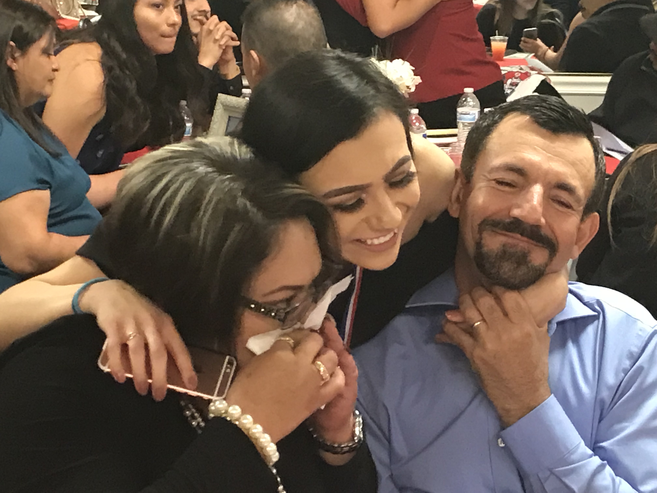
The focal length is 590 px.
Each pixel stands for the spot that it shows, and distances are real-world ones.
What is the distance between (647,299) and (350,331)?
98cm

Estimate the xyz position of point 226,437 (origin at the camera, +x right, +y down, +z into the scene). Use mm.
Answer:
(-149, 278, 864)

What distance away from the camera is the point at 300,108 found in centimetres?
114

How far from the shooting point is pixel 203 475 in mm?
830

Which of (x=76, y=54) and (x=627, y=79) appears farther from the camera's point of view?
(x=627, y=79)

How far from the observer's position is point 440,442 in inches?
52.4

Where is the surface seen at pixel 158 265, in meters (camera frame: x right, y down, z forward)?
(-0.27, 0.03, 0.96)

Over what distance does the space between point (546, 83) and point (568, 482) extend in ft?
6.16

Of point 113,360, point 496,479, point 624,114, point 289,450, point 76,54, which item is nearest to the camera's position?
point 113,360

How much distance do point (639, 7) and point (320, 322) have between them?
3.24m

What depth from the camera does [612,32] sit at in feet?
11.3

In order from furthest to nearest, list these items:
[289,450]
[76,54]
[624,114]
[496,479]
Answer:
[624,114]
[76,54]
[496,479]
[289,450]

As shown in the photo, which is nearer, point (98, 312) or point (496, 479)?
point (98, 312)

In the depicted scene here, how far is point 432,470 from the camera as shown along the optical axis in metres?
1.30

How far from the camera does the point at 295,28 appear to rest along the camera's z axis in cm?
223

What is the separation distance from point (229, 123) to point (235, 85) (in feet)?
2.99

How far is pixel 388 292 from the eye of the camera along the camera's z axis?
4.80 feet

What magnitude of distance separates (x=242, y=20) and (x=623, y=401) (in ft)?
6.70

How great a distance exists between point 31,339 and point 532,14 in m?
4.88

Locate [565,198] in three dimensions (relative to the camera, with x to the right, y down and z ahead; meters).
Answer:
(0.53, -0.11, 1.34)

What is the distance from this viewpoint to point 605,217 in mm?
1885

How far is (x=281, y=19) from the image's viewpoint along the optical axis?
7.41 feet

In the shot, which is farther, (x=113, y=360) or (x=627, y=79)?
(x=627, y=79)
